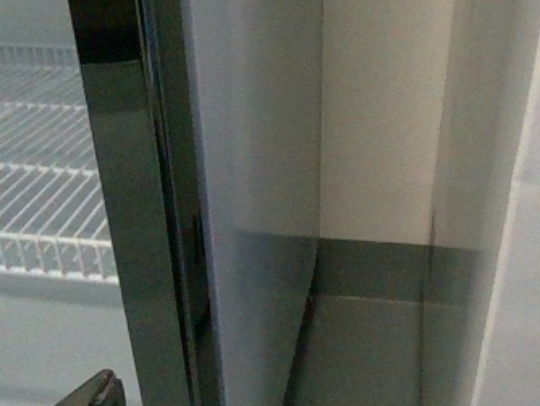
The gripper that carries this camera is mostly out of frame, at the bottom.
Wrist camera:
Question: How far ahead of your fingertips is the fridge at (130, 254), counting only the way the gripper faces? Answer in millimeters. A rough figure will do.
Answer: 204

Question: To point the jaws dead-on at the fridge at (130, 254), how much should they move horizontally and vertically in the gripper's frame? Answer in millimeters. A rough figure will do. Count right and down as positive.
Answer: [-104, 88]

